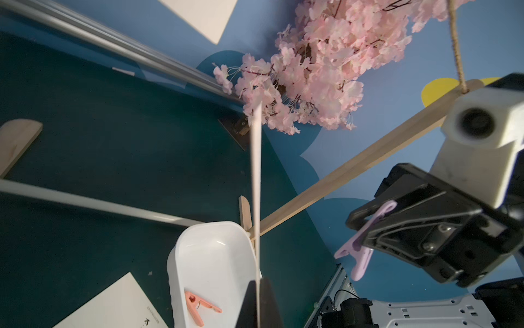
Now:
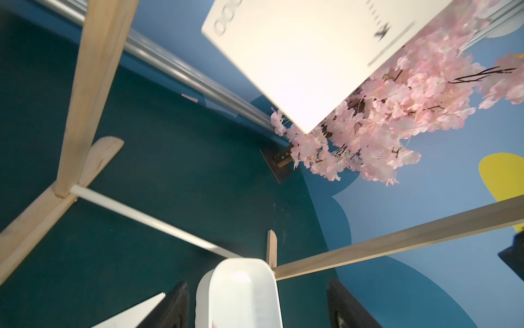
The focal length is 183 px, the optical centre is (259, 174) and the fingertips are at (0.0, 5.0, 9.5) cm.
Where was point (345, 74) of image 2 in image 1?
out of view
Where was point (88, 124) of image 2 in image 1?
out of view
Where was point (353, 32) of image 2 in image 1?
out of view
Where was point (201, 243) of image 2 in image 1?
[162, 217]
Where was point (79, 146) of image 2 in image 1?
out of view
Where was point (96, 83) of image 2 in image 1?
out of view
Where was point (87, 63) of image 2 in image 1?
out of view
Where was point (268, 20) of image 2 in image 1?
out of view
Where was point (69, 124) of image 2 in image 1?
out of view
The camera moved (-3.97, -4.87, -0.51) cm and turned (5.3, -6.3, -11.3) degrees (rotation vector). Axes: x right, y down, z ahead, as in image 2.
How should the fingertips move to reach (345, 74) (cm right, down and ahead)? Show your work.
In image 1: out of view, so can't triangulate
Depth by eye ≈ 12.3 cm
Right of the camera ≈ 5.8 cm
Down from the camera ≈ -6.3 cm
Offset = (right, down, depth) − fingertips = (5.8, -6.3, 12.3) − (0.0, 5.0, 9.5) = (5.8, -11.3, 2.8) cm
Between the fingers? no
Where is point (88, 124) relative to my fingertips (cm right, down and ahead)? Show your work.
In image 1: out of view, so can't triangulate
Depth by eye ≈ 15.3 cm
Right of the camera ≈ -14.3 cm
Down from the camera ≈ -3.9 cm
Offset = (right, down, depth) − fingertips = (-14.3, -3.9, 15.3) − (0.0, 5.0, 9.5) = (-14.3, -8.9, 5.8) cm
Between the fingers? no
